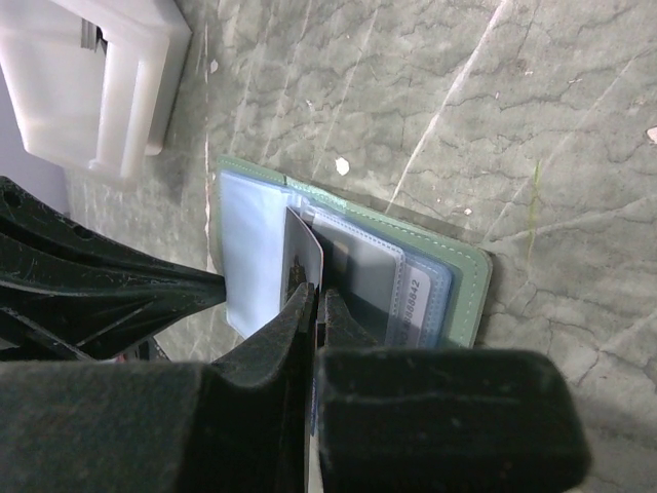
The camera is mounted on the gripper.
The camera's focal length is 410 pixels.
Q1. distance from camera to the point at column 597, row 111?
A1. It's 9.0 cm away.

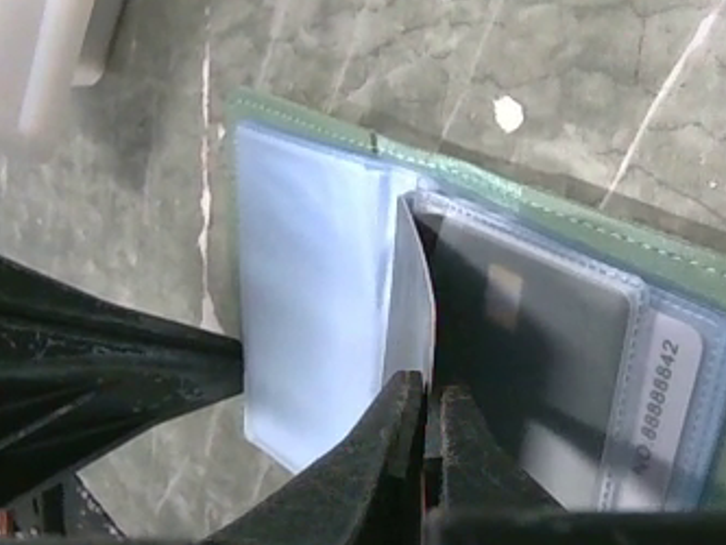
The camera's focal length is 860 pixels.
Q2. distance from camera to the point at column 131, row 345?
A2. It's 22.9 cm away.

